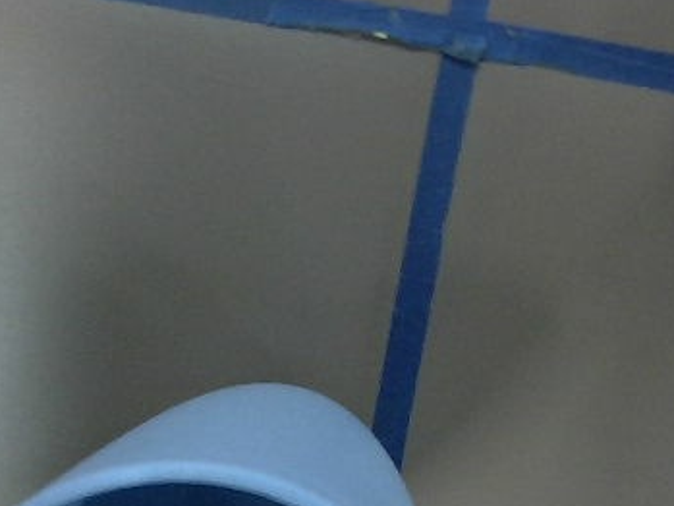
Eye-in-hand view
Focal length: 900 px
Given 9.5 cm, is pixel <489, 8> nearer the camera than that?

no

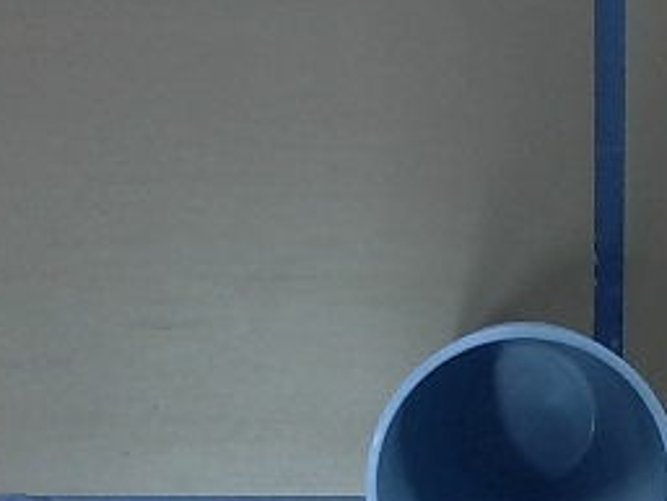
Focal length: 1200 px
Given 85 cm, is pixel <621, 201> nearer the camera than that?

yes

